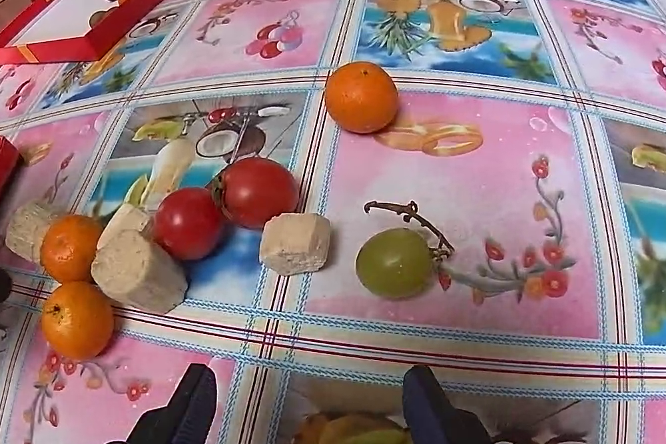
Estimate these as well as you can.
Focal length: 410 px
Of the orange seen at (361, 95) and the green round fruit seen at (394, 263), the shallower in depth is the green round fruit.
